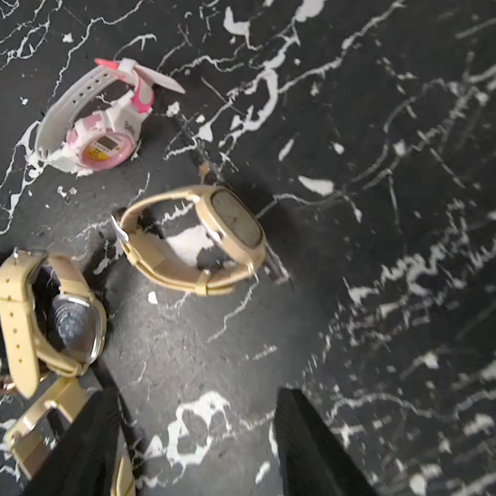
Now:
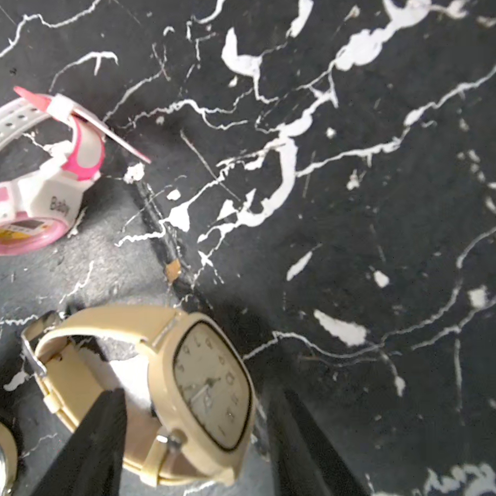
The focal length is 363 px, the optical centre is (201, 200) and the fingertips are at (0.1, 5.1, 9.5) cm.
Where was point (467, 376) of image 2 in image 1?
[399, 199]
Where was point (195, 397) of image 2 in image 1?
[227, 220]
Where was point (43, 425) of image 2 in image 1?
[122, 293]
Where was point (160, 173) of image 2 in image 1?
[190, 106]
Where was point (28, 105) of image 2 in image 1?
[103, 71]
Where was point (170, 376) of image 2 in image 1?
[211, 207]
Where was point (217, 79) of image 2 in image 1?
[222, 40]
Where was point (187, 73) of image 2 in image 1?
[202, 39]
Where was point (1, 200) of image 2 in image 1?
[98, 121]
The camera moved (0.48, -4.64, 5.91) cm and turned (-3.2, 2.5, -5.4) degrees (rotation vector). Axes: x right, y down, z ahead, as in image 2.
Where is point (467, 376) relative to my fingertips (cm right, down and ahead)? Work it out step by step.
Same point in image 1: (399, 199)
Lens distortion: small
With the camera's turn undone = (399, 199) rotated by (3.2, -2.5, 5.4) degrees = (379, 196)
Parallax in y = 196 − 376 = -180 px
Pixels from centre = 196 − 200 = -4 px
Depth = (focal length × move down − pixels from centre × move ahead) ÷ parallax = (363 × (-4.64) − (-4) × 5.91) ÷ (-180) = (-1684.32 − (-23.64)) ÷ (-180) = -1660.68 ÷ (-180) = 9.2 cm
Right of the camera ≈ 6.8 cm
Down from the camera ≈ 4.2 cm
Offset = (right, down, depth) − fingertips = (6.8, 4.2, 9.2) − (0.1, 5.1, 9.5) = (6.7, -0.9, -0.3) cm
Between the fingers? no
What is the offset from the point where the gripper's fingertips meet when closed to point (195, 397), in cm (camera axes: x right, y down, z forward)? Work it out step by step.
Same point in image 1: (227, 220)
Lens distortion: small
With the camera's turn undone = (227, 220) rotated by (3.2, -2.5, 5.4) degrees = (210, 201)
Parallax in y = 201 − 397 = -196 px
Pixels from centre = 201 − 200 = 1 px
Depth = (focal length × move down − pixels from centre × move ahead) ÷ parallax = (363 × (-4.64) − 1 × 5.91) ÷ (-196) = (-1684.32 − 5.91) ÷ (-196) = -1690.23 ÷ (-196) = 8.6 cm
Right of the camera ≈ -0.1 cm
Down from the camera ≈ 4.4 cm
Offset = (right, down, depth) − fingertips = (-0.1, 4.4, 8.6) − (0.1, 5.1, 9.5) = (-0.2, -0.7, -0.9) cm
Between the fingers? maybe
